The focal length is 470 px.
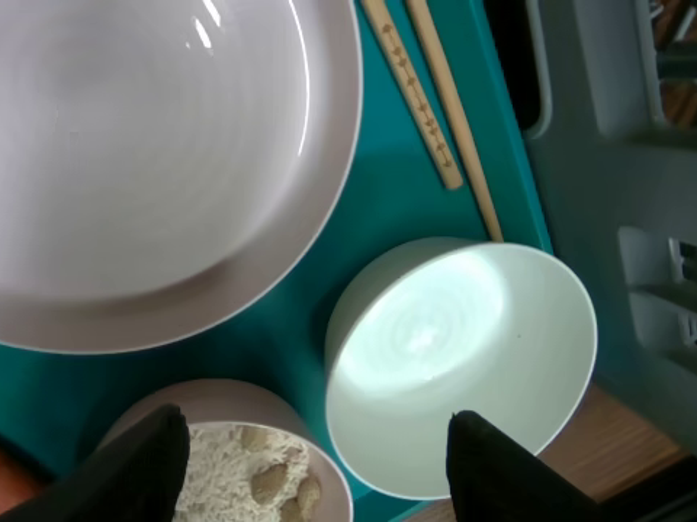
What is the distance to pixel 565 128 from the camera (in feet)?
0.585

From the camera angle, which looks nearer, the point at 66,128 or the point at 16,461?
the point at 66,128

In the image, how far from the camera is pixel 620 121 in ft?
0.517

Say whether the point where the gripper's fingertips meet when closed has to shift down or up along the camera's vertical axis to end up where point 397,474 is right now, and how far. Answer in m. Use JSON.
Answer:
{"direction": "down", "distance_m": 0.062}

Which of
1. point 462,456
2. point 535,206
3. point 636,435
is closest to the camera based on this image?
point 462,456

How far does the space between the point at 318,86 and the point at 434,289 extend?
106 mm

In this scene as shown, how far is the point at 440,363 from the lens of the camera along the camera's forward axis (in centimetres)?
24.2

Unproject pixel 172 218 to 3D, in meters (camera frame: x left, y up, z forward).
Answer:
(0.069, 0.017, 0.181)

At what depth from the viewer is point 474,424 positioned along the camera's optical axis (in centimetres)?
8.6

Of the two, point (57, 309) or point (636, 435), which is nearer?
point (57, 309)

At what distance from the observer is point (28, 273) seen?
17.2 centimetres

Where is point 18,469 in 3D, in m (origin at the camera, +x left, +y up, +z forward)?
(0.142, -0.089, 0.192)

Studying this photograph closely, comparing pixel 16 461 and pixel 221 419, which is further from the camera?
pixel 16 461

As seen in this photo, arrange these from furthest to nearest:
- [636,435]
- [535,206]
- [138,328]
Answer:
[636,435]
[535,206]
[138,328]

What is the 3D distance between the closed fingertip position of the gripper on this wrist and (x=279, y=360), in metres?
0.126

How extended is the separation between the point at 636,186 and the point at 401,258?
0.085 metres

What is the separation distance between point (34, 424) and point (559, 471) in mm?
297

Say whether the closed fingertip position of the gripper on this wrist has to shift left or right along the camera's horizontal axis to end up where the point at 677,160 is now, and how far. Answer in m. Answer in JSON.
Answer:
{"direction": "right", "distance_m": 0.103}

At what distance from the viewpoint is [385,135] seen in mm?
194

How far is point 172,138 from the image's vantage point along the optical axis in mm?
171

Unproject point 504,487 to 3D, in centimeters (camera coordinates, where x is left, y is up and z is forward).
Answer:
(-2.3, -3.3, 7.0)

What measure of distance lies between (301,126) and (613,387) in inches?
7.90

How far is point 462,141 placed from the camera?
0.202 m

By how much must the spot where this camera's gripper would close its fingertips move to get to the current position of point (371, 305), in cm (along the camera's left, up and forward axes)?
(-1.5, 1.8, 8.0)

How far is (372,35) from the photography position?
0.588 feet

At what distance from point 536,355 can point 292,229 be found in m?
0.130

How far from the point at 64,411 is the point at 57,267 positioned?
69 millimetres
